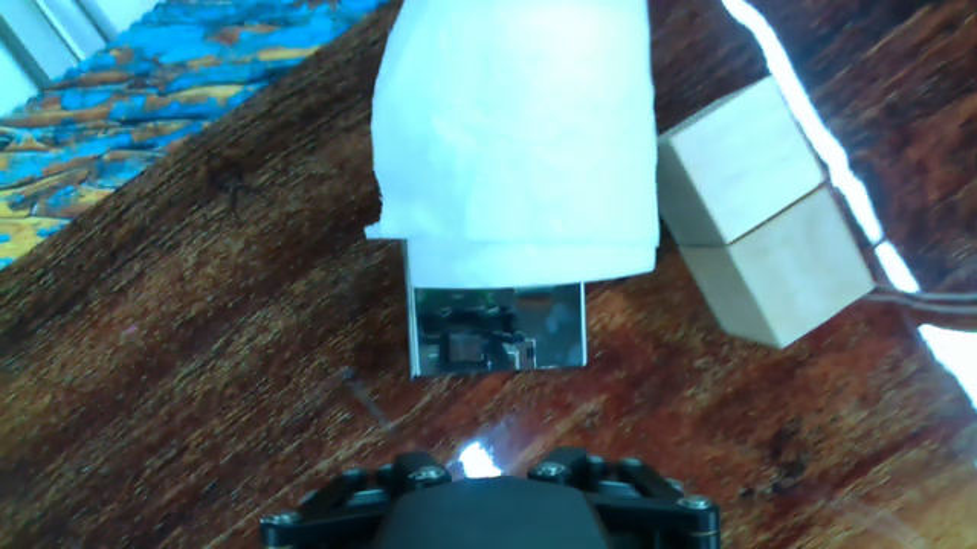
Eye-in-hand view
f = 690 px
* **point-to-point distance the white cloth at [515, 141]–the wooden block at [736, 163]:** 134 mm.
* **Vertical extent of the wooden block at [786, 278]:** 61 mm.
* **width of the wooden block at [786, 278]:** 59 mm.
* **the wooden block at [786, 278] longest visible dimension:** 82 mm.
